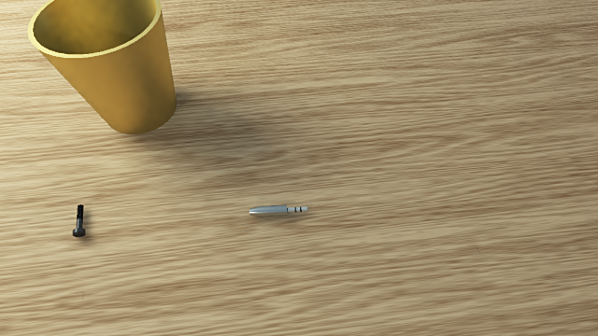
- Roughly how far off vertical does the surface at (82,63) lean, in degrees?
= 9
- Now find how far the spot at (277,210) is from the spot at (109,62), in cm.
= 14
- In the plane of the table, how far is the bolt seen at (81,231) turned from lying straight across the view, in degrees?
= 75
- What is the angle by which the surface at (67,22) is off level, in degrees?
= 82
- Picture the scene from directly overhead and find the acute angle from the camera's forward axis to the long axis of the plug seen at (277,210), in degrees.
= 88
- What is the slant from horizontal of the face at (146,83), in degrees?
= 82
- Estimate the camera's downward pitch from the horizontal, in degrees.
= 55
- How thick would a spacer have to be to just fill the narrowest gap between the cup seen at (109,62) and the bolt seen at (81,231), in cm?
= 7
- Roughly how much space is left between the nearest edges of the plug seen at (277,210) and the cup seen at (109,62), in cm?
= 11
